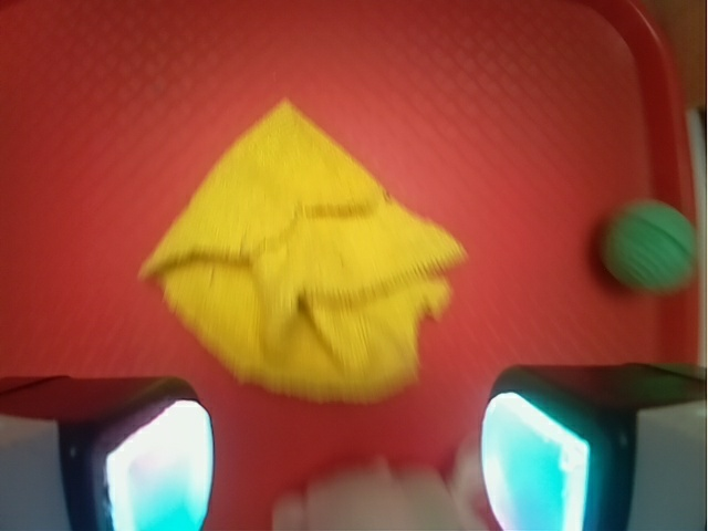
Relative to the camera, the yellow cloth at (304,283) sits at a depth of 16.7 cm.
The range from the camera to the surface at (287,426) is 17.3 cm.
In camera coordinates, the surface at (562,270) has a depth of 19.2 cm.
